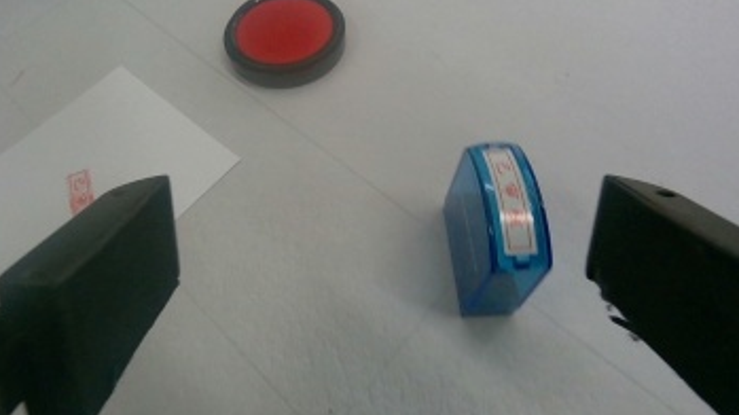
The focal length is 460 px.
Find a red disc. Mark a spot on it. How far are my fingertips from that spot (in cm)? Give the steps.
Where the fingertips would meet: pixel (376, 204), depth ≈ 11.2 cm
Red disc: pixel (282, 32), depth ≈ 25.9 cm
Ahead = object depth − fingertip depth = 25.9 − 11.2 = 14.7 cm
Right of the fingertips ≈ -4.1 cm
Down from the fingertips ≈ -8.6 cm
Total distance = √(ahead² + right² + down²) = √(14.7² + (-4.1)² + (-8.6)²) = 17.5 cm
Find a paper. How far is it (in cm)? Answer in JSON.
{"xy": [121, 138], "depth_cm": 24.3}
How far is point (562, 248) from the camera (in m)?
0.195
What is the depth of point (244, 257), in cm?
20.4
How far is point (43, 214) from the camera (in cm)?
22.3
